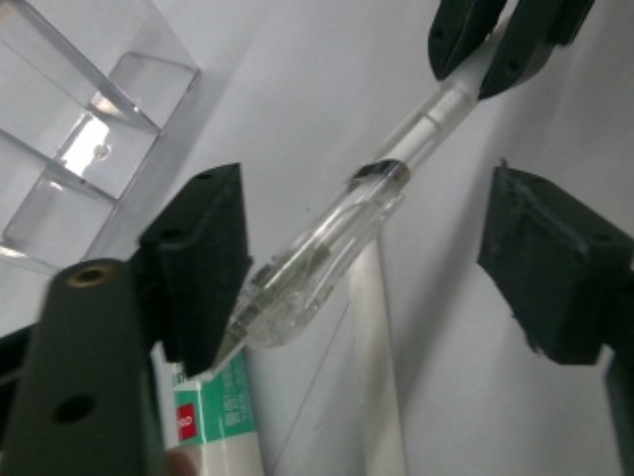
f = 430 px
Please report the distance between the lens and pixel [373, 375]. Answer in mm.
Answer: ~149 millimetres
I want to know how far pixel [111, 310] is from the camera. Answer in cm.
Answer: ~7.0 centimetres
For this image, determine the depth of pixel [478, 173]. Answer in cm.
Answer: ~16.9 centimetres
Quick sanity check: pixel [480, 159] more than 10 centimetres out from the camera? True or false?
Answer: True
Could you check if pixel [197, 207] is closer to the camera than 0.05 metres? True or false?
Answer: False
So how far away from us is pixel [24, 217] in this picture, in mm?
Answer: ~174 millimetres
